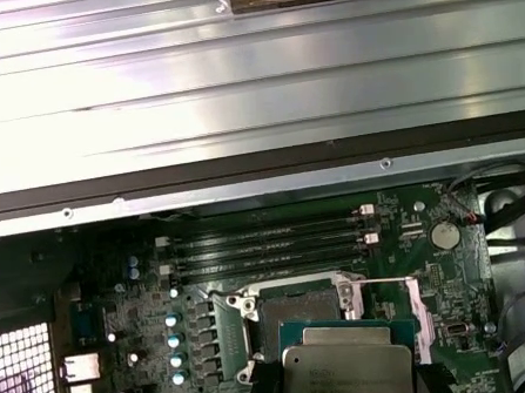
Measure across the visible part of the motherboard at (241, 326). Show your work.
Physical size ≈ 30.1 cm
Edges: (76, 345), (494, 298)
Size in the image = sqrt((494 - 76)^2 + (345 - 298)^2) = 421 px
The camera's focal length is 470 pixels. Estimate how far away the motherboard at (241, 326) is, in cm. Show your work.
Distance = focal length * physical size / size in the image = 470 * 30.1 / 421 = 33.6 cm
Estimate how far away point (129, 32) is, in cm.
38.6
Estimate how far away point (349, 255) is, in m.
0.338
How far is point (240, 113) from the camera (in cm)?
37.8
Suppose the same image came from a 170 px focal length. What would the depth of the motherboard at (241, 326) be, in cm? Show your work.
Distance = focal length * physical size / size in the image = 170 * 30.1 / 421 = 12.2 cm
